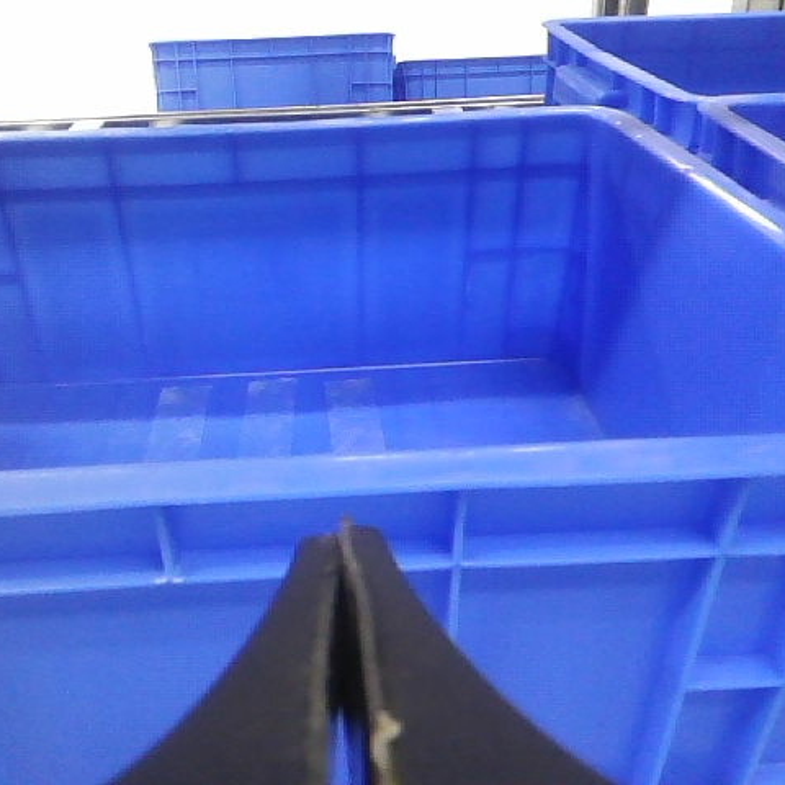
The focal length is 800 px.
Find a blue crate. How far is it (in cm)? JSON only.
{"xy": [309, 69], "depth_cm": 138.9}
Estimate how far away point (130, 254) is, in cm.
47.2
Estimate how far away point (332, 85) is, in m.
1.40
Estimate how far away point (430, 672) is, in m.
0.08
